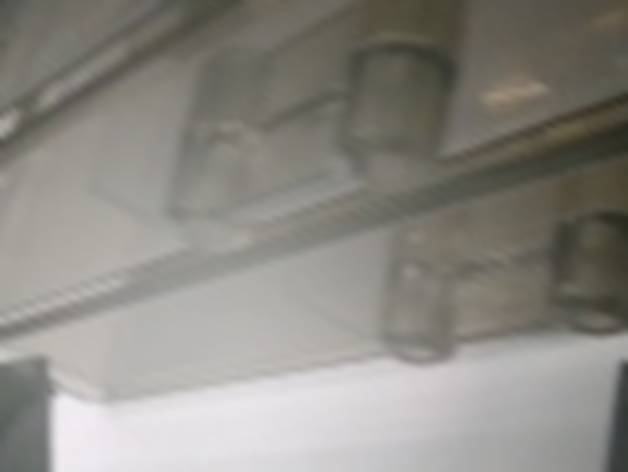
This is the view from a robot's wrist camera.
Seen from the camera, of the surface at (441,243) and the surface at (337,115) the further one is the surface at (441,243).
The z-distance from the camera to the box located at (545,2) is 8.7 centimeters.
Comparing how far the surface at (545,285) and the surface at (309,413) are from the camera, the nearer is the surface at (545,285).
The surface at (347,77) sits 9.7 centimeters from the camera.
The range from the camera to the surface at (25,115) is 11.5 centimeters.
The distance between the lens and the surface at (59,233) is 13.5 centimeters.
